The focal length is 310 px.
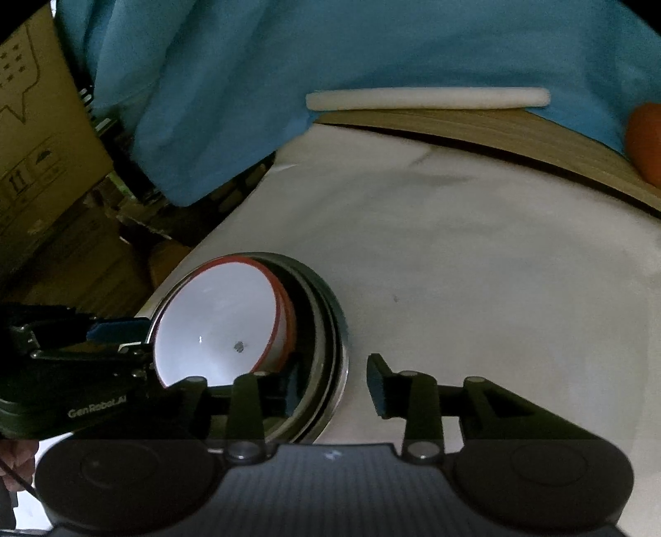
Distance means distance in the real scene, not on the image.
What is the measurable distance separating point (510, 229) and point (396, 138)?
0.135 meters

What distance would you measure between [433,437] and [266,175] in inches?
11.65

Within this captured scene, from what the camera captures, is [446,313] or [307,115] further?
[307,115]

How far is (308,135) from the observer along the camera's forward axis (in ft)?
0.878

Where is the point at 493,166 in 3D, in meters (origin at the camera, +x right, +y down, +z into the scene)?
(0.141, -0.111, 0.234)

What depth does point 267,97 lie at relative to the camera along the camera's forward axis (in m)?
0.218

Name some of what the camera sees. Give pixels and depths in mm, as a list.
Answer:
- white cloth (495, 289): 195 mm

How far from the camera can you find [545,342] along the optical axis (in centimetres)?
16.8

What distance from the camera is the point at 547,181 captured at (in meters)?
0.210

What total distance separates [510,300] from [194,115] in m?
0.257

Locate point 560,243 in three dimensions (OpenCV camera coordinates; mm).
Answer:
(180, -38, 197)

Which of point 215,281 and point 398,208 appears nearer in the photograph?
point 215,281

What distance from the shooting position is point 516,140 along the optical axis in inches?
7.22

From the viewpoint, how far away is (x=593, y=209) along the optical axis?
18.8 cm

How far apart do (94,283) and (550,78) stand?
0.426m

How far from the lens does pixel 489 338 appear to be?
0.180 m

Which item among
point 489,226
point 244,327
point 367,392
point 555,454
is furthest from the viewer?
point 489,226

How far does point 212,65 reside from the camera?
0.475 ft
